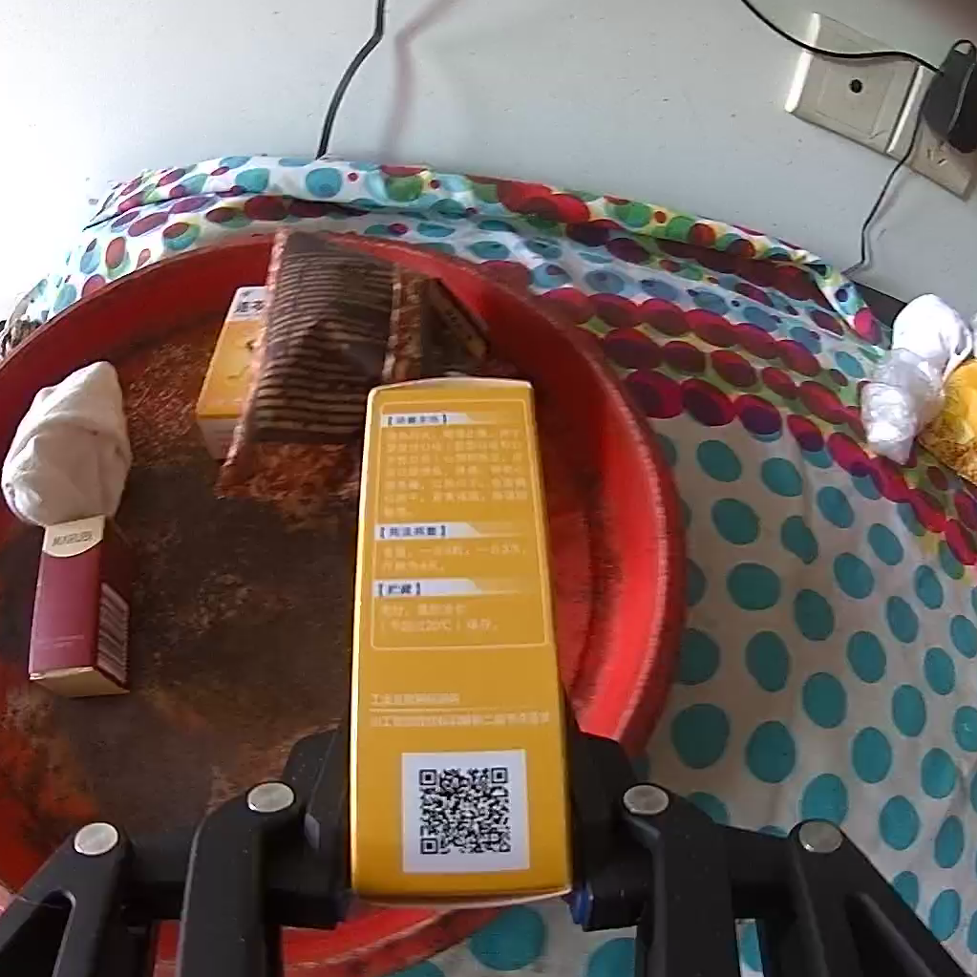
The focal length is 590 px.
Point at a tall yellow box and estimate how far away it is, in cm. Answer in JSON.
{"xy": [456, 624], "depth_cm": 8.5}
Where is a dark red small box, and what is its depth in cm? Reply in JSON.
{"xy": [74, 606], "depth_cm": 17.3}
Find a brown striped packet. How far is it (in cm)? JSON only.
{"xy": [322, 358], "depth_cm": 18.6}
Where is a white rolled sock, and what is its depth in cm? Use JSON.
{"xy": [71, 442], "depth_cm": 19.4}
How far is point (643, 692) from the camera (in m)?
0.161
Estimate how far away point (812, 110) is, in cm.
26.9
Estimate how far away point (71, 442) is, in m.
0.194
